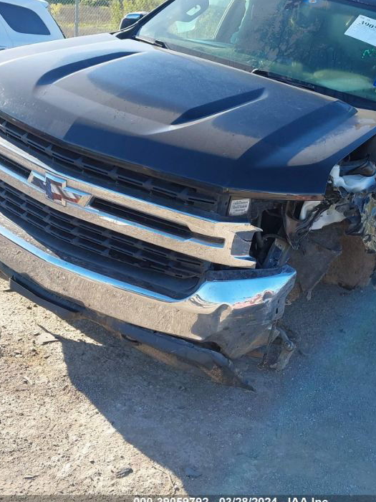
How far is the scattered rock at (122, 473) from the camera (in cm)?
268.0
